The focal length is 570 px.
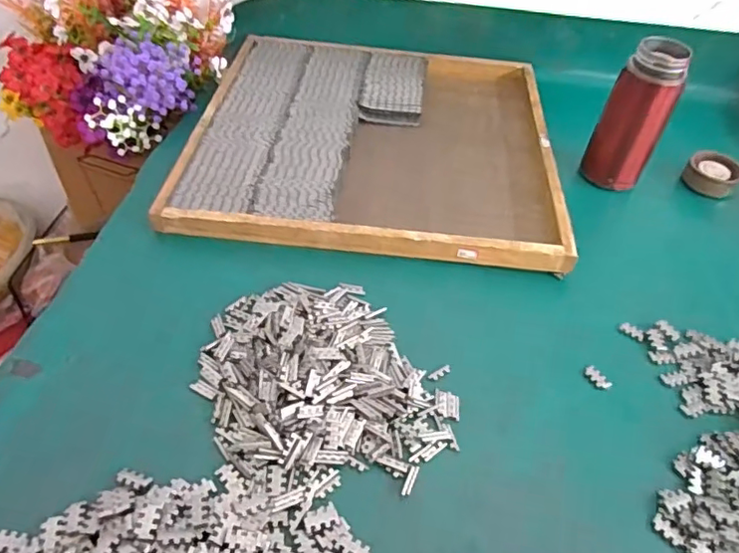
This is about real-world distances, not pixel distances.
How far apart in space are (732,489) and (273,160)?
1.615ft

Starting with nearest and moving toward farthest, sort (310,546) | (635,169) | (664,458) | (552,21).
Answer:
(310,546) < (664,458) < (635,169) < (552,21)

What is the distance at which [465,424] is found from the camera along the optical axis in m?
0.430

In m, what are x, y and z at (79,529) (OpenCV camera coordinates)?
(-0.179, 0.156, 0.353)

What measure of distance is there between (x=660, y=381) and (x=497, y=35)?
1.669 feet

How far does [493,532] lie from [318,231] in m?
0.291

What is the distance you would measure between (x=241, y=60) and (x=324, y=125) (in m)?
0.186

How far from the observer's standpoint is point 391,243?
537 mm

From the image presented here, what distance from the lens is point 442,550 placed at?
0.368m

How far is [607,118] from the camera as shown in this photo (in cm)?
61.8

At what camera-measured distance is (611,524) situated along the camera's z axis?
0.388m

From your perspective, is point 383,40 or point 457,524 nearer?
point 457,524

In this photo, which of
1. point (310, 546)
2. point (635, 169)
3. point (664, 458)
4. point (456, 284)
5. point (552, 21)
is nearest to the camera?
point (310, 546)

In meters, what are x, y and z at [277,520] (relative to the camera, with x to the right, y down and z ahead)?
(-0.059, 0.157, 0.369)

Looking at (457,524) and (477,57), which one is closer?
(457,524)

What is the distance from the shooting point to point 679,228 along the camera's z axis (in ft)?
2.080

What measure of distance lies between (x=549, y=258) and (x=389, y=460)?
9.66 inches

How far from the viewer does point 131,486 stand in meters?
0.375

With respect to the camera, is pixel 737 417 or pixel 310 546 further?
pixel 737 417

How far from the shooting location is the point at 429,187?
0.615 meters

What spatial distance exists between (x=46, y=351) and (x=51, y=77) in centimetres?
43.1

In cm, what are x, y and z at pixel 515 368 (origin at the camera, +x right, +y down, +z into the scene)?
(12.1, 7.6, 47.4)

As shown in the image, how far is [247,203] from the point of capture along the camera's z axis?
0.554m
